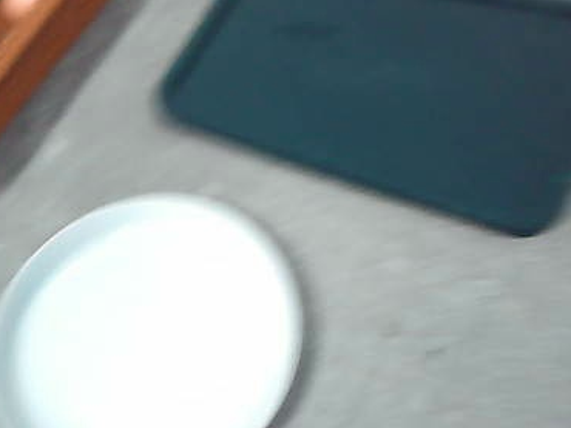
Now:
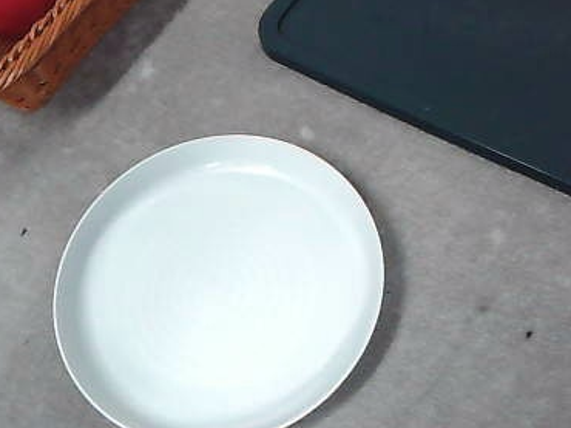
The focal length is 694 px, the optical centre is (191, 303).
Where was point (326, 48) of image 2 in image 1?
[221, 108]
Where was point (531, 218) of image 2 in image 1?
[424, 244]
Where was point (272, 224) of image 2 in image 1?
[189, 277]
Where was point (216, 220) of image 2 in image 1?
[136, 279]
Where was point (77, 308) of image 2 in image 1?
[10, 381]
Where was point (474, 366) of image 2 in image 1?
[390, 389]
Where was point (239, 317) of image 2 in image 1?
[167, 370]
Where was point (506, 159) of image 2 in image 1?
[395, 193]
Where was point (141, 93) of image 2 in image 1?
[54, 167]
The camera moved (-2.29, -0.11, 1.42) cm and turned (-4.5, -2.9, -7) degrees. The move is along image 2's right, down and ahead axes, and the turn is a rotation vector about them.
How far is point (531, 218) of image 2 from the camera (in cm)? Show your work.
In image 1: (424, 244)
Lens distortion: small
With the camera's turn undone = (424, 244) rotated by (4.5, 2.9, 7) degrees = (475, 219)
Shift in x = 475 - 531 = -56 px
Pixels from centre = 475 - 191 = 284 px
Depth = (focal length * move right - pixels from centre * move ahead) / shift = (694 * (-2.29) - 284 * 1.42) / (-56) = (-1589.26 - 403.28) / (-56) = -1992.54 / (-56) = 35.6 cm
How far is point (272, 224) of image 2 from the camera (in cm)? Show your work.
In image 1: (189, 277)
Lens distortion: small
With the camera's turn undone = (189, 277) rotated by (4.5, 2.9, 7) degrees = (231, 224)
Shift in x = 231 - 272 = -41 px
Pixels from centre = 231 - 191 = 40 px
Depth = (focal length * move right - pixels from centre * move ahead) / shift = (694 * (-2.29) - 40 * 1.42) / (-41) = (-1589.26 - 56.8) / (-41) = -1646.06 / (-41) = 40.1 cm
